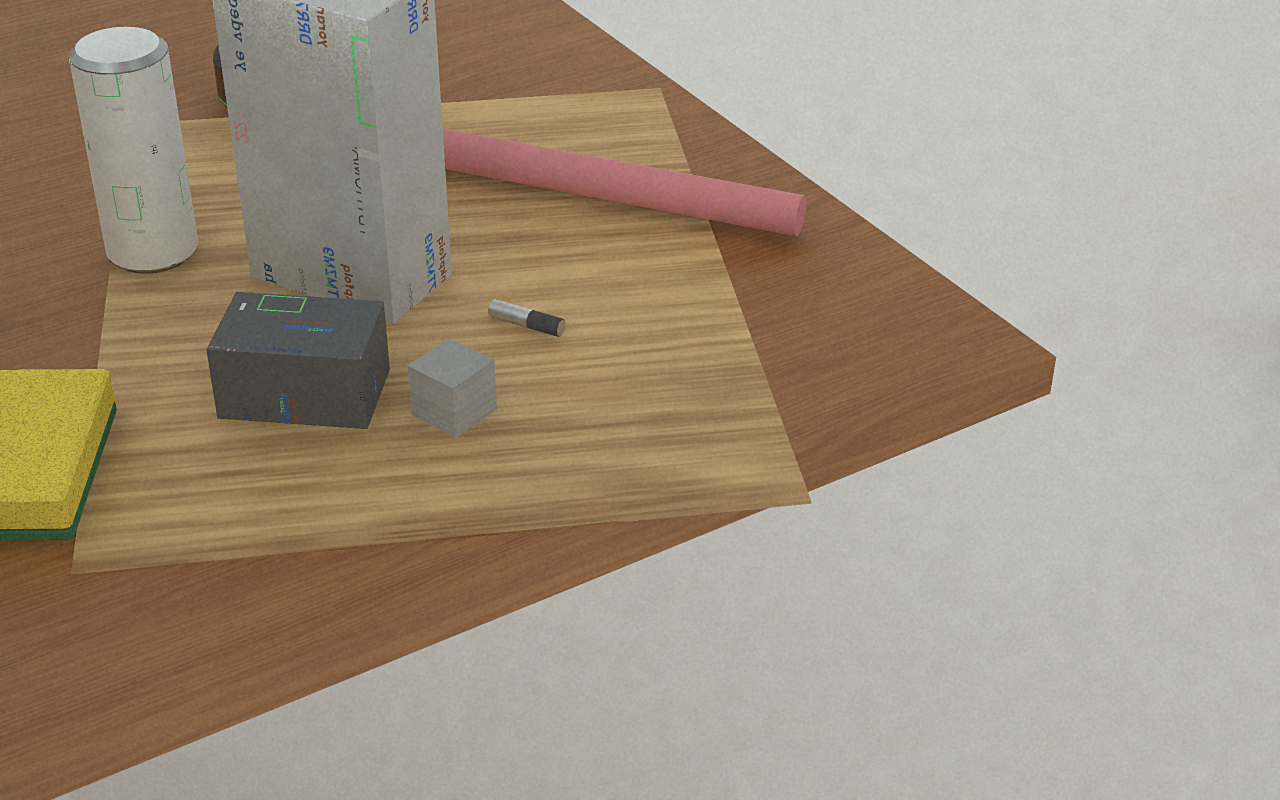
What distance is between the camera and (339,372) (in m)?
0.95

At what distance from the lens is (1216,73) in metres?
3.31

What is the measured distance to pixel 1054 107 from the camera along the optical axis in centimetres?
320.2

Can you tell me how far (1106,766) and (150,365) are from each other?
1304 millimetres

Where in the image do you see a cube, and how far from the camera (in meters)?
(452,387), 0.945 meters

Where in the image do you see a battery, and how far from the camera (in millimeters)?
(526, 317), 1037 millimeters

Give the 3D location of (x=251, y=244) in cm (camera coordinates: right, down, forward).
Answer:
(-22.1, -8.9, 106.9)

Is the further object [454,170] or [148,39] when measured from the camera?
[454,170]

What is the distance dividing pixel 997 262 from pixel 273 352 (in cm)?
199.8

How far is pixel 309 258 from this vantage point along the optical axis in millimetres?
1051

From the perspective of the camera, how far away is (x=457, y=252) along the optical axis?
1.11 meters

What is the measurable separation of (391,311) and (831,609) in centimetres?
123.6

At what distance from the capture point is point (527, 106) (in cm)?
125.7

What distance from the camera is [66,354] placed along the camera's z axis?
1023mm

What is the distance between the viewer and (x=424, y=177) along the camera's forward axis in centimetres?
102.9

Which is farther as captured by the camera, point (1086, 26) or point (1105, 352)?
point (1086, 26)

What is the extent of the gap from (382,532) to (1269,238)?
7.413 feet

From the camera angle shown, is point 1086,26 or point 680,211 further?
point 1086,26

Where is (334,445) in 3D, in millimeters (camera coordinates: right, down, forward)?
(-156, 23, 957)
